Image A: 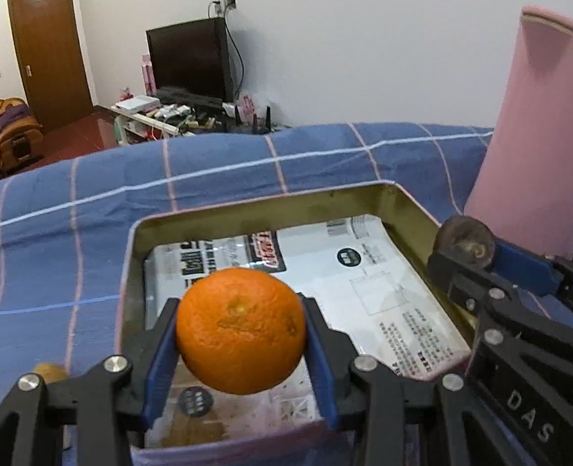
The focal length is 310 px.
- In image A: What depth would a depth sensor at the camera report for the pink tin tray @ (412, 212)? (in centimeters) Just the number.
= 21.3
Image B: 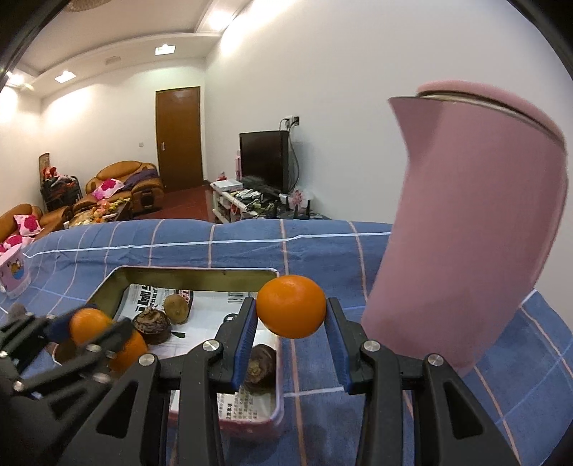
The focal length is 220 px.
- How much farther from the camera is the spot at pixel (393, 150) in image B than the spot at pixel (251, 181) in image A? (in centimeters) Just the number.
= 62.9
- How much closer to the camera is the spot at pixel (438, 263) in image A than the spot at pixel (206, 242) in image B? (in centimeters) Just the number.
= 12.2
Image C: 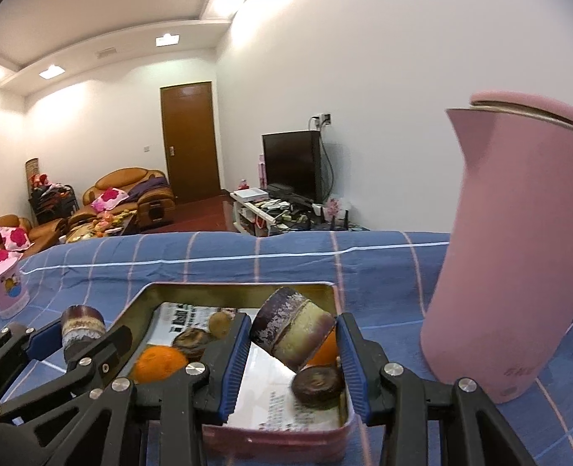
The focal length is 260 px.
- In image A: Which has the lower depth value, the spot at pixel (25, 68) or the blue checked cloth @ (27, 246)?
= blue checked cloth @ (27, 246)
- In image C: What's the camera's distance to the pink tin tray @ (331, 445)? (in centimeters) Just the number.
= 9.9
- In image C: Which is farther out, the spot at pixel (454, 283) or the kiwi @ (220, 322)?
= kiwi @ (220, 322)
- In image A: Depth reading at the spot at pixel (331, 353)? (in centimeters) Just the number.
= 8.3
